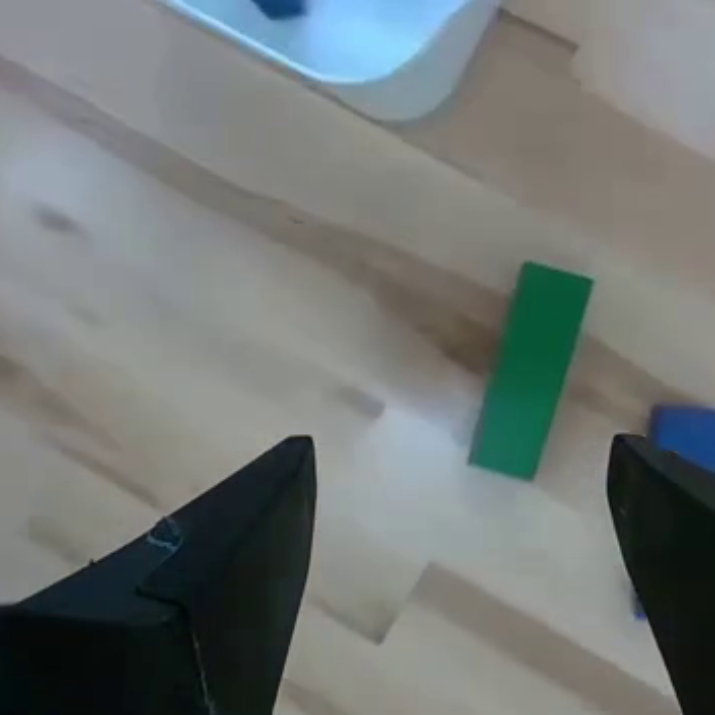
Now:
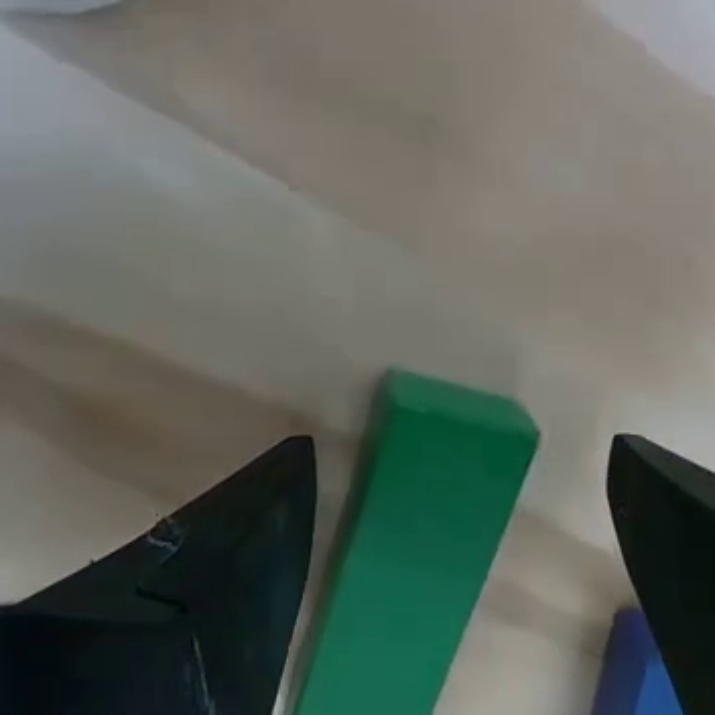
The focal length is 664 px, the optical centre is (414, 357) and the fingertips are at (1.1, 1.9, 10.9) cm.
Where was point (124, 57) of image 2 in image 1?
[433, 138]
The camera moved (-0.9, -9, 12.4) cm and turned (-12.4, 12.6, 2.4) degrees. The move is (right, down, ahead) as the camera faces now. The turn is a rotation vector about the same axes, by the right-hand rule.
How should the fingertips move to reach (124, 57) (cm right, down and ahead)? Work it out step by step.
In image 1: (433, 138)
Lens distortion: small
Without the rotation = (433, 138) rotated by (12.4, -12.6, -2.4) degrees = (265, -41)
Parallax in x = 265 - 124 = 141 px
Pixels from centre = 265 - 414 = -149 px
Depth = (focal length * move right - pixels from centre * move ahead) / parallax = (664 * (-0.9) - (-149) * 12.4) / 141 = (-597.6 - (-1847.6)) / 141 = 1250 / 141 = 8.9 cm
Right of the camera = (x - centre x) * depth / focal length = (124 - 414) * 8.9 / 664 = -3.9 cm
Down from the camera = (y - centre y) * depth / focal length = (57 - 357) * 8.9 / 664 = -4.0 cm
From the fingertips = (right, down, depth) - fingertips = (-3.9, -4.0, 8.9) - (1.1, 1.9, 10.9) = (-5.0, -5.9, -2.0) cm
If I closed now, would that point be between the fingertips? no
